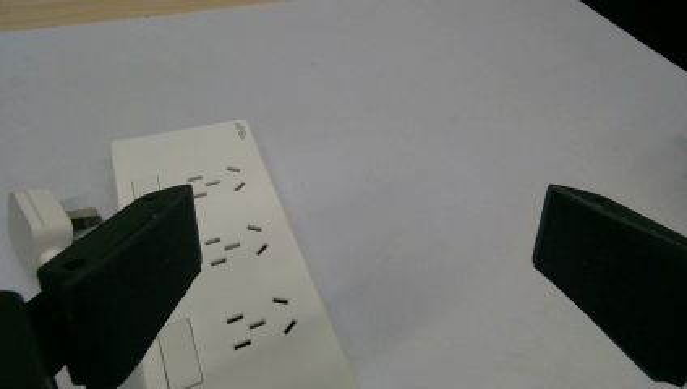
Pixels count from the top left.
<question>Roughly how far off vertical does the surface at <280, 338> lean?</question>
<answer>89°.</answer>
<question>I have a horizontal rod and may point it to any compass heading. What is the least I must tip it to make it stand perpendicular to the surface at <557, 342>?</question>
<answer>90°.</answer>
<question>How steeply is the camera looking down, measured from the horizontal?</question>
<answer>54°.</answer>
